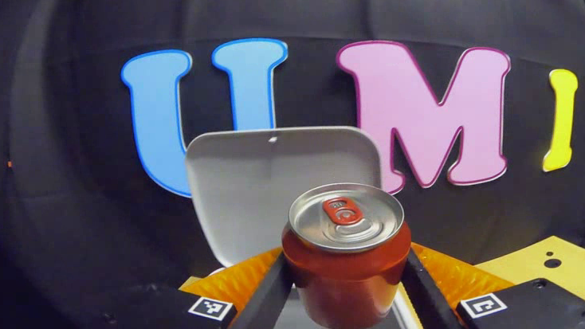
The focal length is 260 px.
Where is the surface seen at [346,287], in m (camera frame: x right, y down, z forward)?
(0.020, 0.063, 0.100)

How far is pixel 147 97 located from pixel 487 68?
66.0 cm

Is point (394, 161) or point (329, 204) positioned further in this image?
point (394, 161)

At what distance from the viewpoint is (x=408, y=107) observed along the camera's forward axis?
0.393 m

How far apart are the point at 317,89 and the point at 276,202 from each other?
0.244 metres

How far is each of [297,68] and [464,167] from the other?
15.11 inches

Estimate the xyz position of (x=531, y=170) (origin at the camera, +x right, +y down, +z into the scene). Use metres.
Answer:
(0.548, 0.043, 0.405)

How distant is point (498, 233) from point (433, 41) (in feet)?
1.818

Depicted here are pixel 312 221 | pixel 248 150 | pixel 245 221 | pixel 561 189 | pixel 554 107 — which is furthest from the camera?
pixel 561 189

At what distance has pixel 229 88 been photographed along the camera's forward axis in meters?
0.415

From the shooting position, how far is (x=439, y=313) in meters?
0.066

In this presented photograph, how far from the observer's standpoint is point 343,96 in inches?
15.99

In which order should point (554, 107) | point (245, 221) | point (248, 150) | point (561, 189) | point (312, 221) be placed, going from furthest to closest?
1. point (561, 189)
2. point (554, 107)
3. point (245, 221)
4. point (248, 150)
5. point (312, 221)

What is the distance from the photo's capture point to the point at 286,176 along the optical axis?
0.817 ft

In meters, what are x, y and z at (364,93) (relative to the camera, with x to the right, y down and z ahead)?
(0.118, -0.133, 0.395)

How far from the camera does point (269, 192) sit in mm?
257

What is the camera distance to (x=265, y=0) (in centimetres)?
36.5

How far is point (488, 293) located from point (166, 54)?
53.7 cm

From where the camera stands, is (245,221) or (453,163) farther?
(453,163)

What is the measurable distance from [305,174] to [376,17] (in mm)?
343

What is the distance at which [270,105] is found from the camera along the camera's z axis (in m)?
0.418

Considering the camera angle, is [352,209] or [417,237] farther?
[417,237]

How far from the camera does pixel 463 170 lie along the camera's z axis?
16.50 inches
